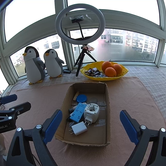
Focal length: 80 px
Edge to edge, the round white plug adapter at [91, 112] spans 0.052 m.
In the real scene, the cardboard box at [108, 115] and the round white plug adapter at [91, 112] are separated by 0.058 m, point to point.
